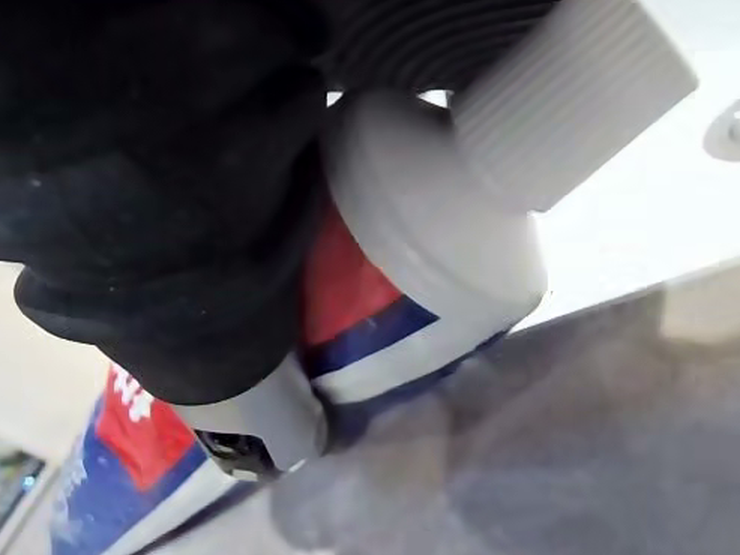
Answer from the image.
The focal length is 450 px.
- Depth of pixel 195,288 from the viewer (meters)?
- Depth: 0.063 m.
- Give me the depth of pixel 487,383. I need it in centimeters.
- Looks like 8.1 cm.
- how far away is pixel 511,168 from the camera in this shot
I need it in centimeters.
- Close to 7.4 cm.
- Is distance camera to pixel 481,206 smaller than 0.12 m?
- Yes.
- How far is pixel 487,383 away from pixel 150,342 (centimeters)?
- Around 5.8 cm.
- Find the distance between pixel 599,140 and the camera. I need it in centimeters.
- That's 7.2 cm.
